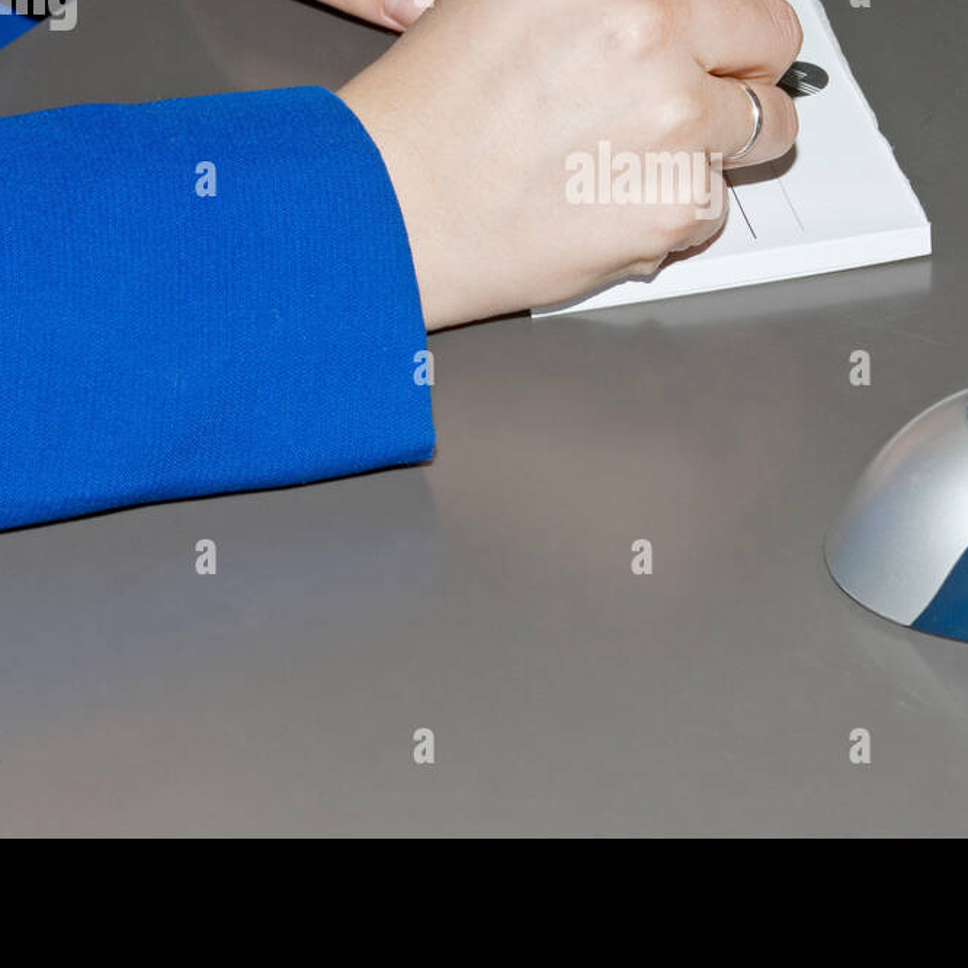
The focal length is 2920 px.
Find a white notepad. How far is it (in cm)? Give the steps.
Location: (801, 188)
Edges: (654, 301), (865, 98)
Size in the image = sqrt((865 - 654)^2 + (301 - 98)^2) = 293 px
Actual size: about 7.1 cm
Depth = focal length * actual size / size in the image = 2920 * 7.1 / 293 = 70.8 cm
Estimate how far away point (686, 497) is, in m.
0.65
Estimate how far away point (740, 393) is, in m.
0.67
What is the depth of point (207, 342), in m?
0.66
